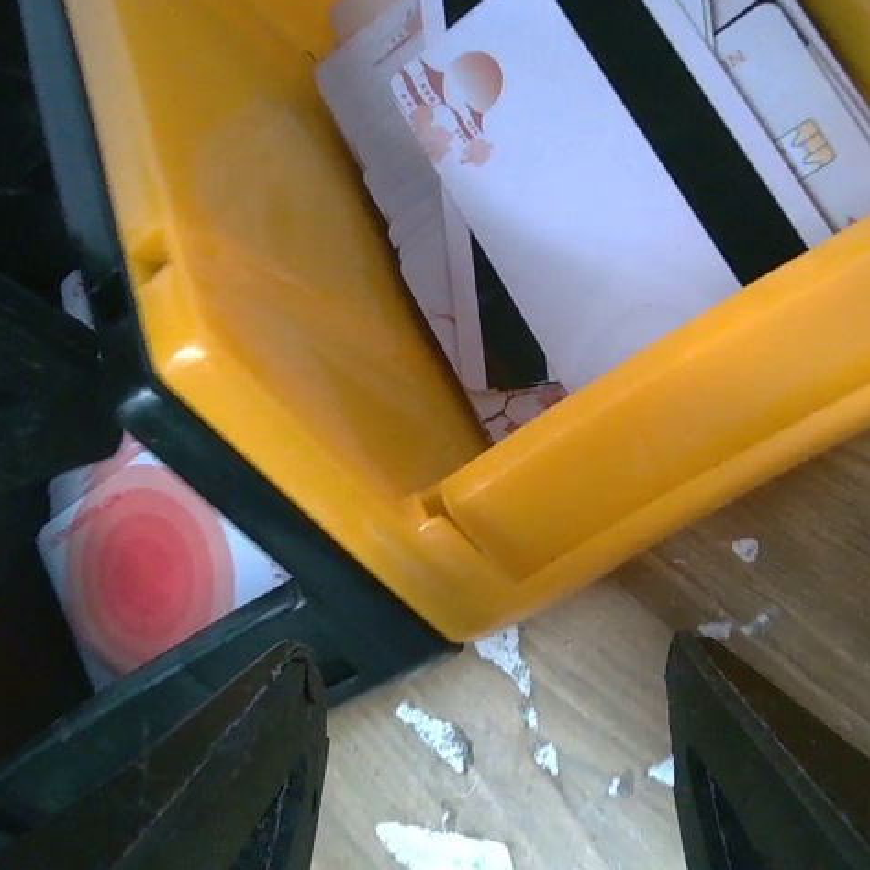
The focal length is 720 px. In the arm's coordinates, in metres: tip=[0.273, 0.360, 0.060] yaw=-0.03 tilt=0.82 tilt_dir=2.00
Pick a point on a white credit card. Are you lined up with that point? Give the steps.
White credit card: at (823, 142)
Spot straight below the gripper: (606, 662)
Gap right in the picture: about 0.049 m
Gap up in the picture: about 0.089 m
Picture right, in the arm's axes = (cos(yaw), sin(yaw)) = (cos(-0.03), sin(-0.03)) = (1.000, -0.030)
Picture up, in the arm's axes = (-sin(yaw), cos(yaw)) = (0.030, 1.000)
Move = gap right * picture right + gap up * picture up = 0.049 * (1.000, -0.030) + 0.089 * (0.030, 1.000) = (0.052, 0.088) m
Target = tip + move = (0.273, 0.360) + (0.052, 0.088) = (0.325, 0.448) m
Distance to move = sqrt(0.052^2 + 0.088^2) = 0.102 m
Lined up (within 0.02 m)? 0.102 >= 0.02, so no
